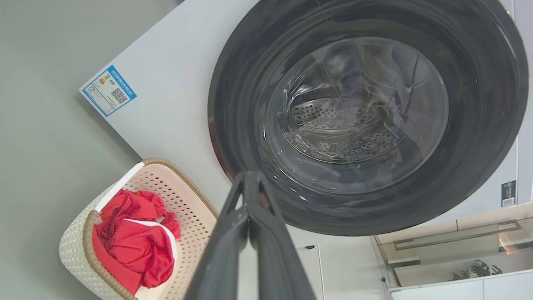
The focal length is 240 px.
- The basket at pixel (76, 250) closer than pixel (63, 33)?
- Yep.
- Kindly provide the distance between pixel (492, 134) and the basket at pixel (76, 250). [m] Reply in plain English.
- The basket at pixel (76, 250) lies at a distance from pixel (492, 134) of about 0.656 m.
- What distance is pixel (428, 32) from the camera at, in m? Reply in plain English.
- Measured from the camera, pixel (428, 32) is 0.354 m away.
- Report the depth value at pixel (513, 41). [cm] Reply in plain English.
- The depth of pixel (513, 41) is 33.6 cm.
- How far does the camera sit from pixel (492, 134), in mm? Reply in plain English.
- The camera is separated from pixel (492, 134) by 380 mm.
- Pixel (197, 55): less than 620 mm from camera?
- Yep.
